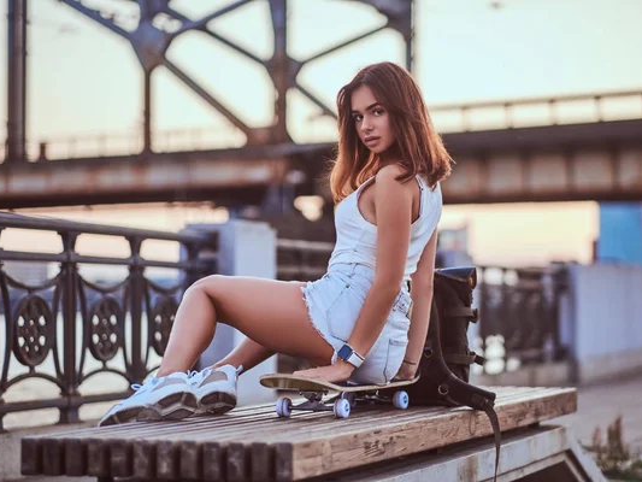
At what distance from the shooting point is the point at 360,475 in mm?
3626

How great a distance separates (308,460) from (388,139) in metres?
1.45

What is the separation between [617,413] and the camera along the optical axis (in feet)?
36.8

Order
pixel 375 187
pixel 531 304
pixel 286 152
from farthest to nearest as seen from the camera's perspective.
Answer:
pixel 286 152, pixel 531 304, pixel 375 187

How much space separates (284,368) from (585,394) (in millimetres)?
3800

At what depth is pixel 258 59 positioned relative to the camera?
55.5 metres

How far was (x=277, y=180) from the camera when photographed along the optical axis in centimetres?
4713

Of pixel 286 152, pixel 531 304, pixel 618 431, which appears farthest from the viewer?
pixel 286 152

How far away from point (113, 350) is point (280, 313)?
357 centimetres

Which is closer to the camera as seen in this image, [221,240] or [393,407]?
[393,407]

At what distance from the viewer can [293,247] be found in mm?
10517

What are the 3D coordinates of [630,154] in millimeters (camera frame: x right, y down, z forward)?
(9875, -2747, 38612)

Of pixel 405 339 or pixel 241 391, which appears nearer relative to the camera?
pixel 405 339

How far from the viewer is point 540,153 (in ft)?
132

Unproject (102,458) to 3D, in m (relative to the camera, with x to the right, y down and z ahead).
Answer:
(-0.56, 0.55, 3.09)

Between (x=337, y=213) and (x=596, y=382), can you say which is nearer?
(x=337, y=213)

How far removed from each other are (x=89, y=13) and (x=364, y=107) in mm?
57440

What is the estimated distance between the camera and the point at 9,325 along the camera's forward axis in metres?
6.37

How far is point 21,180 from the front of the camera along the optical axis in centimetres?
5362

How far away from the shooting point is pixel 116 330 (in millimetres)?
7447

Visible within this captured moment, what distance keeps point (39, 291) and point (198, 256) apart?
205cm

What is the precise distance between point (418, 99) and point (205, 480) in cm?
170

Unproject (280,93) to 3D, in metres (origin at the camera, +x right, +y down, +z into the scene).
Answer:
(-1.78, -6.41, 52.63)
